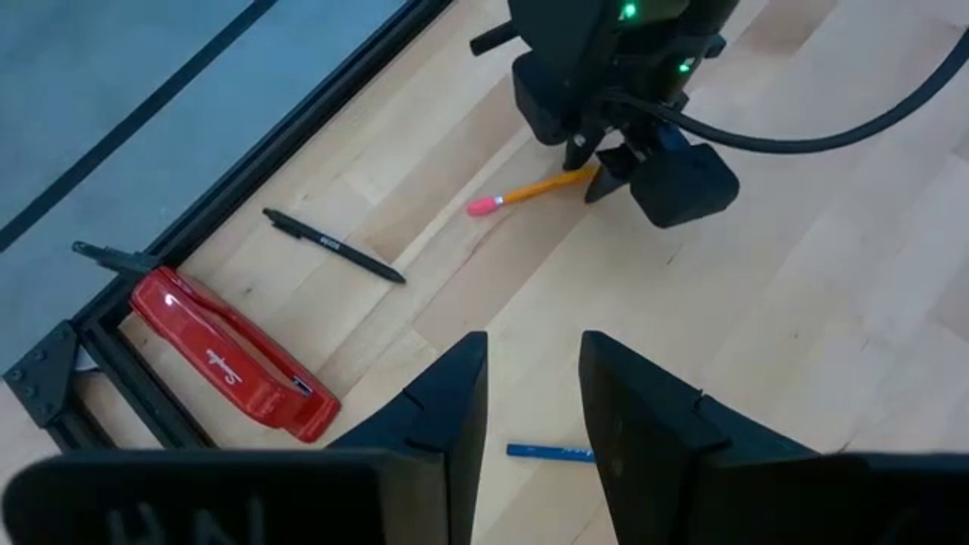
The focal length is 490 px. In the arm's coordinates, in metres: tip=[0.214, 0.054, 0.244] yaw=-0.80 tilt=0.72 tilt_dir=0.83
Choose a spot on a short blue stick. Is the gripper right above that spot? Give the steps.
Short blue stick: pixel (551, 451)
Where the gripper would land: (526, 433)
Gap right in the image ≈ 0.017 m
Gap up in the image ≈ -0.012 m
Image right, in the arm's axes = (cos(yaw), sin(yaw)) = (cos(-0.80), sin(-0.80)) = (0.697, -0.717)
Image up, in the arm's axes = (-sin(yaw), cos(yaw)) = (0.717, 0.697)
Move = gap right * image right + gap up * image up = 0.017 * (0.697, -0.717) + (-0.012) * (0.717, 0.697) = (0.003, -0.021) m
New position = tip + move = (0.214, 0.054) + (0.003, -0.021) = (0.217, 0.033) m
Distance to move = sqrt(0.003^2 + (-0.021)^2) = 0.021 m
Lined up (within 0.02 m)? 0.021 >= 0.02, so no
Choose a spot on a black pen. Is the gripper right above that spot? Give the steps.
Black pen: pixel (335, 241)
Where the gripper would land: (526, 433)
Gap right in the image ≈ -0.155 m
Gap up in the image ≈ 0.156 m
Image right, in the arm's axes = (cos(yaw), sin(yaw)) = (cos(-0.80), sin(-0.80)) = (0.697, -0.717)
Image up, in the arm's axes = (-sin(yaw), cos(yaw)) = (0.717, 0.697)
Move = gap right * image right + gap up * image up = -0.155 * (0.697, -0.717) + 0.156 * (0.717, 0.697) = (0.004, 0.220) m
New position = tip + move = (0.214, 0.054) + (0.004, 0.220) = (0.218, 0.274) m
Distance to move = sqrt(0.004^2 + 0.220^2) = 0.220 m
Lined up (within 0.02 m)? 0.220 >= 0.02, so no
